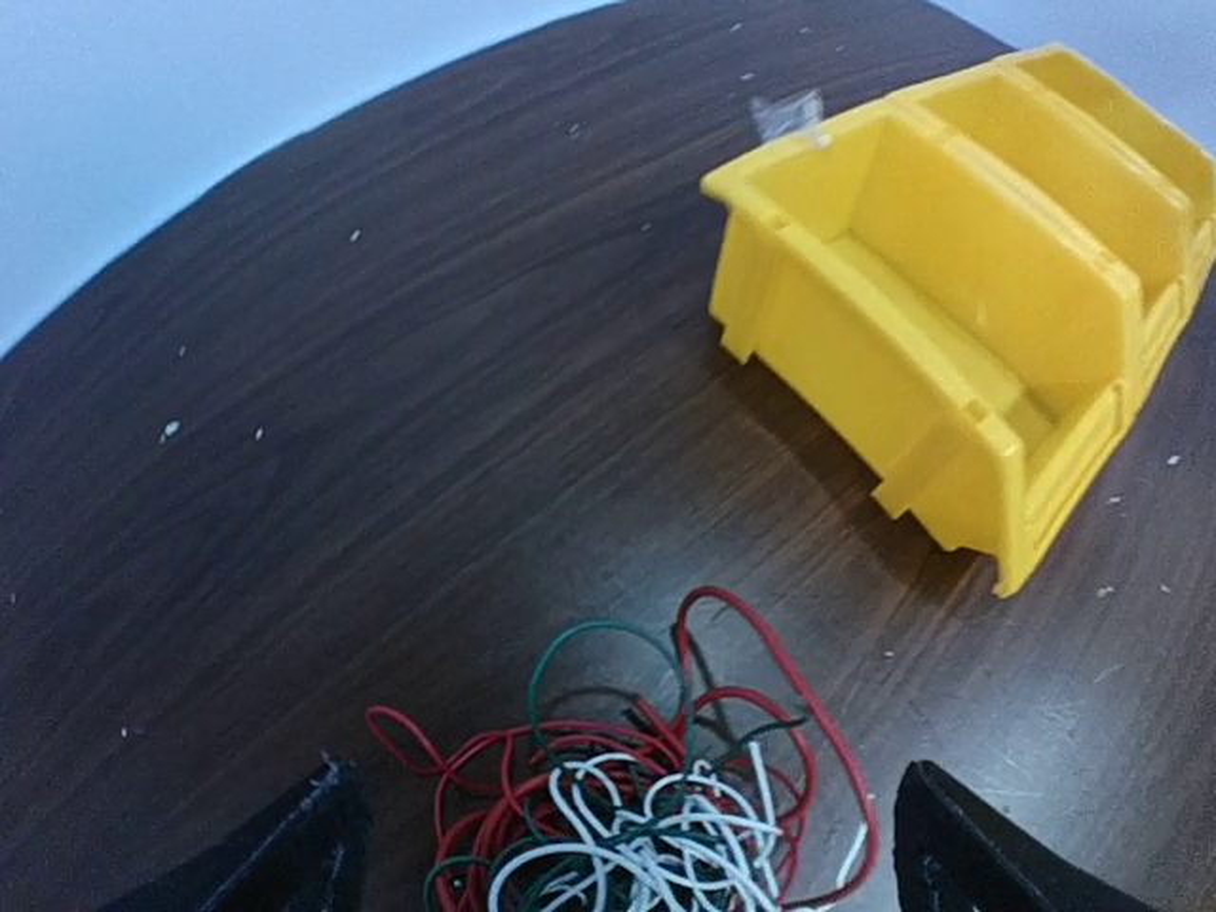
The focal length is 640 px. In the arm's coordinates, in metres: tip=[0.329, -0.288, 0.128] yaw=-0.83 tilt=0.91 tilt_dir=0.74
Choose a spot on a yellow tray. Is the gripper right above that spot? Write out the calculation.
Yellow tray: at (969, 270)
Spot straight below the gripper: (628, 799)
Offset right in the picture ≈ 0.156 m
Offset up in the picture ≈ 0.209 m
Picture right, in the arm's axes = (cos(yaw), sin(yaw)) = (cos(-0.83), sin(-0.83)) = (0.675, -0.738)
Picture up, in the arm's axes = (-sin(yaw), cos(yaw)) = (0.738, 0.675)
Move = offset right · picture right + offset up · picture up = 0.156 · (0.675, -0.738) + 0.209 · (0.738, 0.675) = (0.260, 0.026) m
New position = tip + move = (0.329, -0.288) + (0.260, 0.026) = (0.589, -0.262) m
Distance to move = √(0.260² + 0.026²) = 0.261 m
Lined up (within 0.02 m)? 0.261 ≥ 0.02, so no
